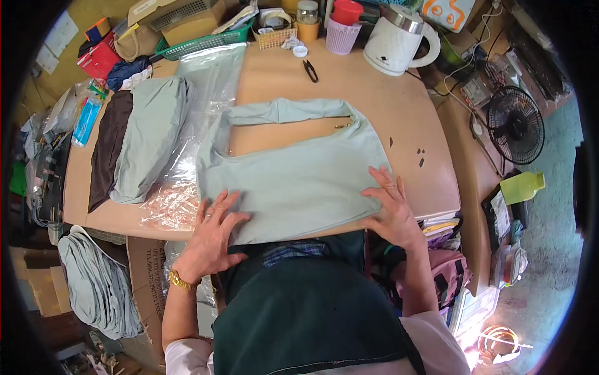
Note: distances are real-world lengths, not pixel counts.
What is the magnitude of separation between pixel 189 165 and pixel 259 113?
0.632 feet

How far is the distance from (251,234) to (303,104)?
0.284m

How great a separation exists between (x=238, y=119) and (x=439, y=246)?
69.6cm

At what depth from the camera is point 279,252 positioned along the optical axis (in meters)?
0.399

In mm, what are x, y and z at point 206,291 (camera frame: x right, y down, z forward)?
(-381, 426, 666)

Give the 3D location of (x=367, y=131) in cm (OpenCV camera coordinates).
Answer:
(15.4, -13.0, 38.7)

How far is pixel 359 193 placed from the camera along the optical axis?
1.183 feet

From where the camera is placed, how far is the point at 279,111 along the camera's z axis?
38.5cm

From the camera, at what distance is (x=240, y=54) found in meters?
0.441

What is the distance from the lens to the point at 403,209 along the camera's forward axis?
0.294 meters

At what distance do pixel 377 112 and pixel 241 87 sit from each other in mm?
350

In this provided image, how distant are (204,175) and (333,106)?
307 mm

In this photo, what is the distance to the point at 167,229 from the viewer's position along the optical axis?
13.67 inches

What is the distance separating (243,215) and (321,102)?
0.918 feet

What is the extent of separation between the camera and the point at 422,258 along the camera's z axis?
0.921ft

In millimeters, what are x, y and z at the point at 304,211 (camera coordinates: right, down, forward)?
(13, 39, 356)

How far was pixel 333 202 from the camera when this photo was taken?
36.0 cm

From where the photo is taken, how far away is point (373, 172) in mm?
345
